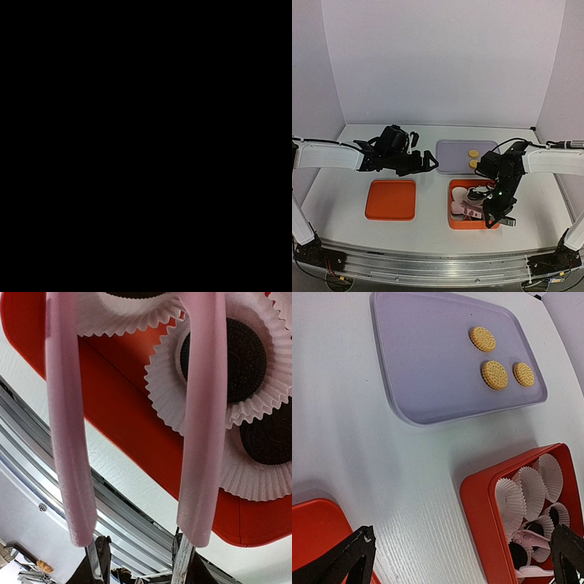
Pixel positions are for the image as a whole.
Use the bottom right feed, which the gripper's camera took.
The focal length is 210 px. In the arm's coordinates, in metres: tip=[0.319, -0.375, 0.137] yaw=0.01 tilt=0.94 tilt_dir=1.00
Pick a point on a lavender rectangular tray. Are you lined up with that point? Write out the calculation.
Lavender rectangular tray: at (427, 365)
Spot straight below the gripper: (388, 515)
Offset right in the picture ≈ 0.029 m
Offset up in the picture ≈ 0.183 m
Picture right, in the arm's axes = (cos(yaw), sin(yaw)) = (cos(0.01), sin(0.01)) = (1.000, 0.010)
Picture up, in the arm's axes = (-sin(yaw), cos(yaw)) = (-0.010, 1.000)
Move = offset right · picture right + offset up · picture up = 0.029 · (1.000, 0.010) + 0.183 · (-0.010, 1.000) = (0.027, 0.183) m
Goal = tip + move = (0.319, -0.375) + (0.027, 0.183) = (0.346, -0.192) m
Length of the move = √(0.027² + 0.183²) = 0.185 m
Lined up (within 0.02 m)? 0.185 ≥ 0.02, so no
